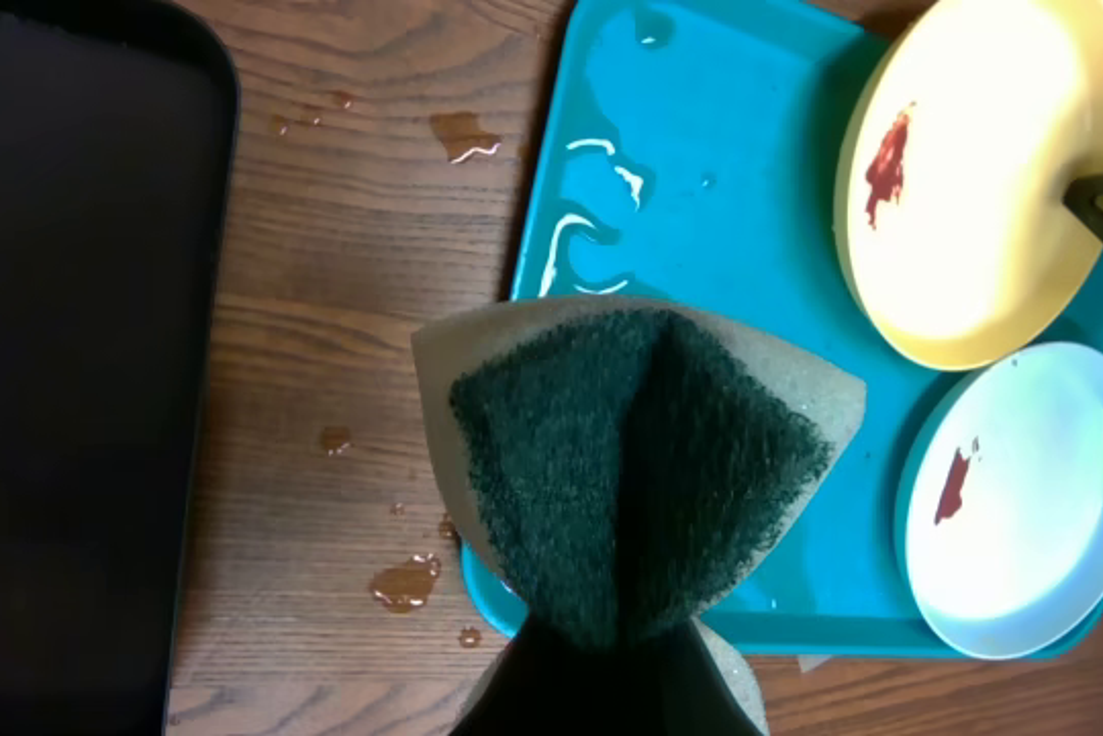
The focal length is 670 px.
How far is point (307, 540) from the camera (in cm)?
27.3
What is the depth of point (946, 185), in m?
0.34
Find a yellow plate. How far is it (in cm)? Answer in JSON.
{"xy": [995, 109], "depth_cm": 33.4}
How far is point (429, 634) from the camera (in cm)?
29.5
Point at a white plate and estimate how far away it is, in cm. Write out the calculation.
Pixel: (1022, 493)
Edge pixels: (949, 643), (1094, 352)
Span in pixels = √((1094 - 949)² + (643 - 352)²) = 325 px
True span ≈ 18.5 cm
Depth = focal length × true span / span in pixels = 670 × 18.5 / 325 = 38.1 cm
